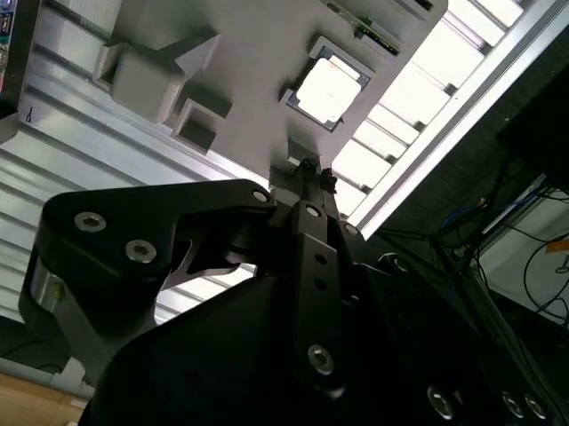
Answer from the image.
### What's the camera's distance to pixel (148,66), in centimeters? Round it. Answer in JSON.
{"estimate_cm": 16}

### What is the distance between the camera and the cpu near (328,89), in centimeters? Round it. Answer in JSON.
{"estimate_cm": 29}

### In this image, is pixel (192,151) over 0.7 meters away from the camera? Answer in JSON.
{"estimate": false}

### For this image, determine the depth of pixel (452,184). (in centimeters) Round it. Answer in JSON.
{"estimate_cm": 129}

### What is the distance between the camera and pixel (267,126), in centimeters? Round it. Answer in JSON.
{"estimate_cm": 32}

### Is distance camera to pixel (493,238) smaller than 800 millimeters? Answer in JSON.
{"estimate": false}

